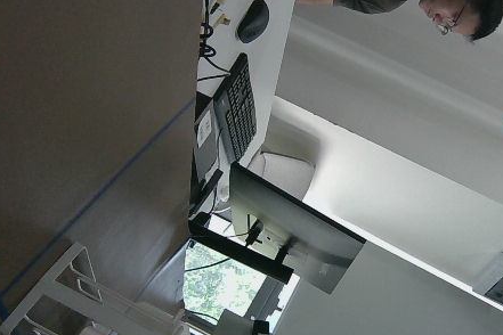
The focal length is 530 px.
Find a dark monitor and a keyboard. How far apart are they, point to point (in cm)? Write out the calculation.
Dark monitor: pixel (289, 231), depth ~ 118.5 cm
Keyboard: pixel (233, 99), depth ~ 128.4 cm
Gap across the image ~ 34.2 cm
Depth gap = 128.4 - 118.5 = 9.9 cm
Total distance = sqrt(gap across the image**2 + depth gap**2) = sqrt(34.2**2 + 9.9**2) = 35.6 cm
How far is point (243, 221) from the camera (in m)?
1.292
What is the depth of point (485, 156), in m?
2.484
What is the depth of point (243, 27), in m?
1.149
